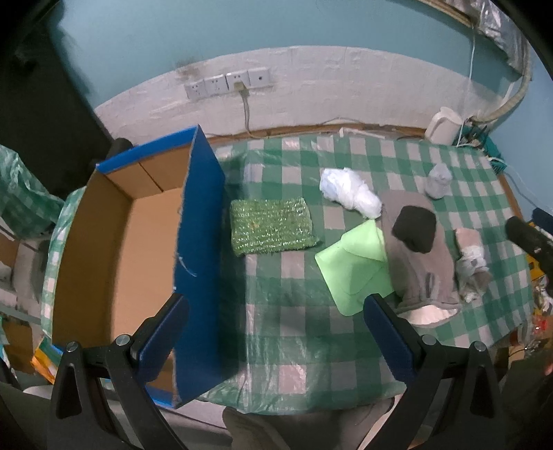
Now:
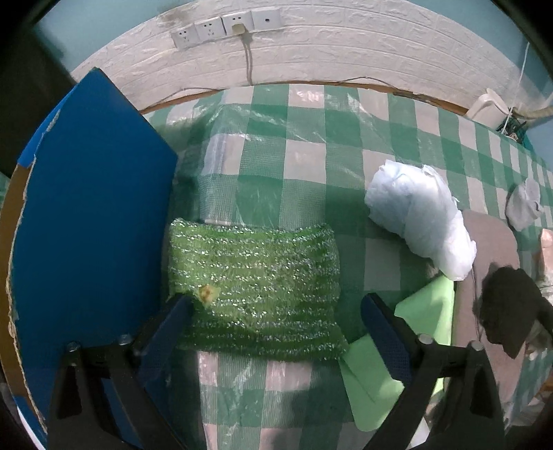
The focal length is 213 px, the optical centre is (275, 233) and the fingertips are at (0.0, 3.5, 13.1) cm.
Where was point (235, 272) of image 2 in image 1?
[264, 215]
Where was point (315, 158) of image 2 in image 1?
[296, 173]
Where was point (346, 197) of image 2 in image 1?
[312, 189]
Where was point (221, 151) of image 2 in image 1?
[252, 171]
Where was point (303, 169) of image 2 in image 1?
[291, 178]
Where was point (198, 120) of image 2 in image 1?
[235, 157]
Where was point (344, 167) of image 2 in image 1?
[310, 177]
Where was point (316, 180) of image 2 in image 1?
[297, 183]
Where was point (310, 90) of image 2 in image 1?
[292, 140]
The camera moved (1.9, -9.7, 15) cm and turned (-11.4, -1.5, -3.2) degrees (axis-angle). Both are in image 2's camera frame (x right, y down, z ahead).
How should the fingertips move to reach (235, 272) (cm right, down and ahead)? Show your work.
In image 1: (264, 215)
Lens distortion: small
Corrected for the turn = (264, 215) rotated by (11.4, 1.5, 3.2) degrees = (272, 171)
Shift in y = 171 − 272 = -101 px
Pixels from centre = 171 − 233 = -62 px
Depth = (focal length × move down − pixels from centre × move ahead) ÷ shift = (213 × (-9.7) − (-62) × 15) ÷ (-101) = (-2066.1 − (-930)) ÷ (-101) = -1136.1 ÷ (-101) = 11.2 cm
Right of the camera = (x − centre x) × depth ÷ focal length = (235 − 275) × 11.2 ÷ 213 = -2.1 cm
Down from the camera = (y − centre y) × depth ÷ focal length = (272 − 233) × 11.2 ÷ 213 = 2.1 cm
From the fingertips = (right, down, depth) − fingertips = (-2.1, 2.1, 11.2) − (0.0, 3.5, 13.1) = (-2.1, -1.4, -1.9) cm
Between the fingers? maybe
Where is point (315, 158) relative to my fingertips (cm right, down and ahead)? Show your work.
In image 1: (296, 173)
Lens distortion: small
Corrected for the turn = (296, 173) rotated by (11.4, 1.5, 3.2) degrees = (308, 125)
Shift in y = 125 − 158 = -33 px
Pixels from centre = 125 − 233 = -108 px
Depth = (focal length × move down − pixels from centre × move ahead) ÷ shift = (213 × (-9.7) − (-108) × 15) ÷ (-33) = (-2066.1 − (-1620)) ÷ (-33) = -446.1 ÷ (-33) = 13.5 cm
Right of the camera ≈ 2.7 cm
Down from the camera ≈ -5.1 cm
From the fingertips = (right, down, depth) − fingertips = (2.7, -5.1, 13.5) − (0.0, 3.5, 13.1) = (2.7, -8.6, 0.4) cm
Between the fingers? no
